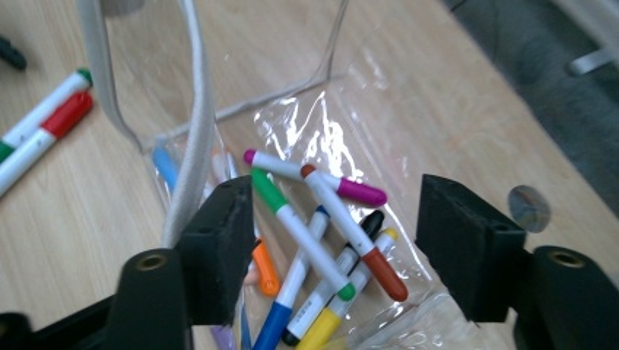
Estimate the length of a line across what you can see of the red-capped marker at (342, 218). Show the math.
True span ≈ 13.5 cm
Edge pixels: (303, 166), (404, 300)
Span in pixels = √((404 - 303)² + (300 - 166)²) = 168 px
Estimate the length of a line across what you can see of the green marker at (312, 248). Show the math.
True span ≈ 13.5 cm
Edge pixels: (251, 171), (351, 298)
Span in pixels = √((351 - 251)² + (298 - 171)²) = 162 px
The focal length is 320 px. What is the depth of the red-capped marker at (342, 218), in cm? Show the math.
Depth = focal length · true span / span in pixels = 320 · 13.5 / 168 = 25.7 cm
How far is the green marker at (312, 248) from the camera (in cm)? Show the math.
Depth = focal length · true span / span in pixels = 320 · 13.5 / 162 = 26.7 cm
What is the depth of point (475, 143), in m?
0.341
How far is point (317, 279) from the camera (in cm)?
27.0
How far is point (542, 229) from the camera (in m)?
0.320
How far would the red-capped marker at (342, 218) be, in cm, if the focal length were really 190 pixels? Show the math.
Depth = focal length · true span / span in pixels = 190 · 13.5 / 168 = 15.3 cm
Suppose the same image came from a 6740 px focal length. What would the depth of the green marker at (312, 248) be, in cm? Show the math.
Depth = focal length · true span / span in pixels = 6740 · 13.5 / 162 = 561.7 cm
